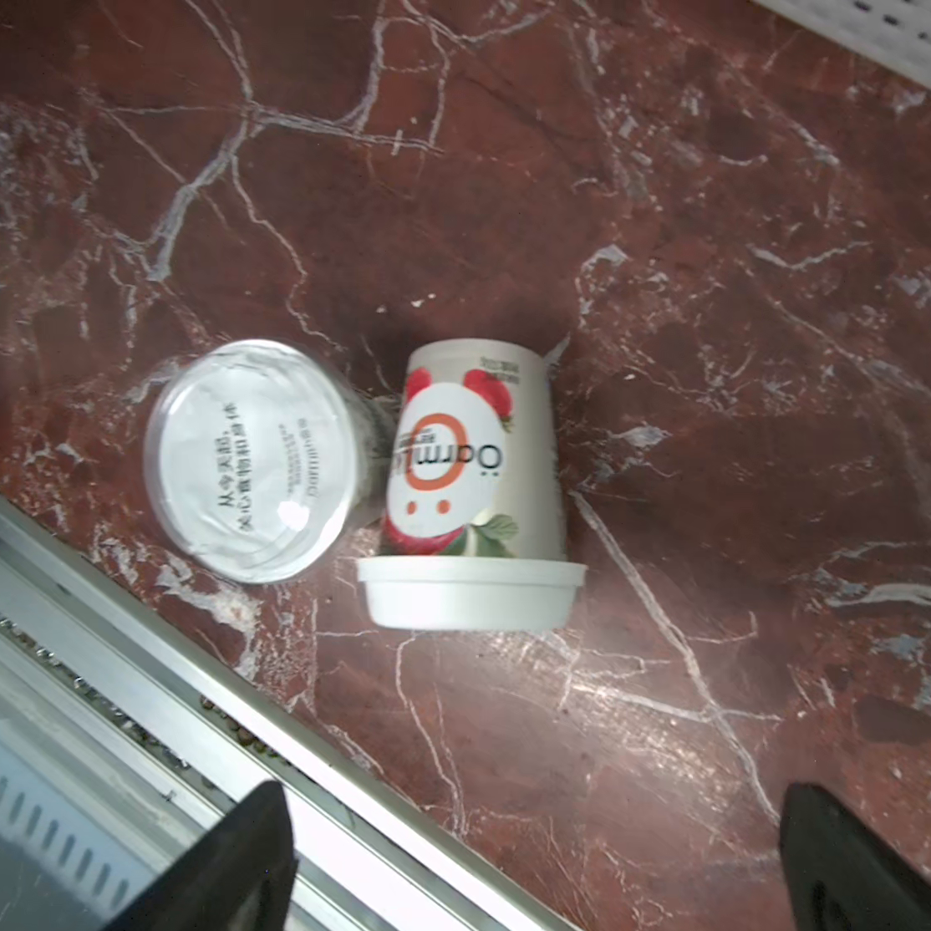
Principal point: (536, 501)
With x right, y forward, z up as the camera axes, give the position of the yogurt jar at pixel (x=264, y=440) relative to the gripper's fingertips in mm. -> (-85, 84, 66)
